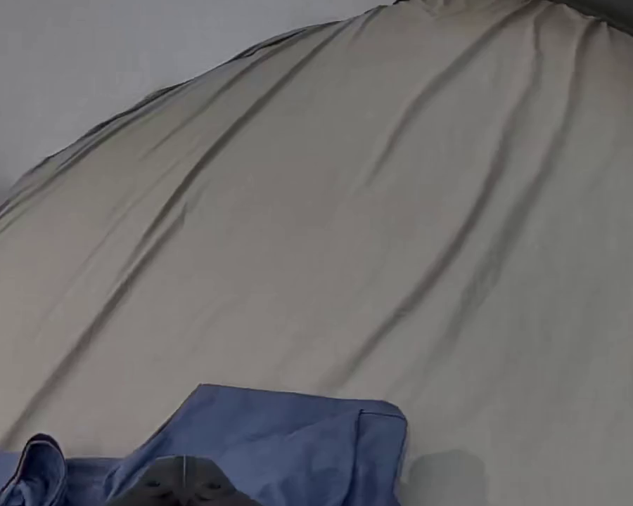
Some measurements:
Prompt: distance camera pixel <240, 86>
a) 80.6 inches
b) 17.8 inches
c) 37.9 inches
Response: c) 37.9 inches

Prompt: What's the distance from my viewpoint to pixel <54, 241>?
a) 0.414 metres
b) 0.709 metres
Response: b) 0.709 metres

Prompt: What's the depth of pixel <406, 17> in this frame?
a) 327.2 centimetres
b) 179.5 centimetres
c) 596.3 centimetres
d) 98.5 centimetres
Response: d) 98.5 centimetres

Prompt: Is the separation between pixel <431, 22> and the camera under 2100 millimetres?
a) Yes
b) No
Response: a) Yes

